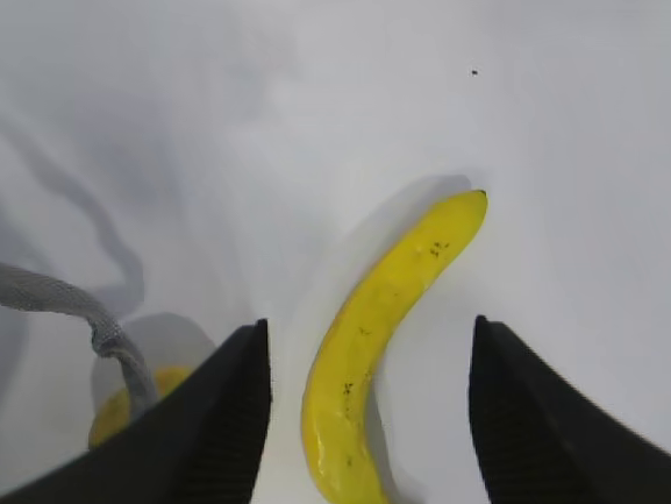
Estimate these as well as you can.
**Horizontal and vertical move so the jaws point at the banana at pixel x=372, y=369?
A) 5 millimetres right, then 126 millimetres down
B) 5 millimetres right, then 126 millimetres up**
A)

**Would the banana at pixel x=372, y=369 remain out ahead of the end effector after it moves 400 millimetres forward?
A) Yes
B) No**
B)

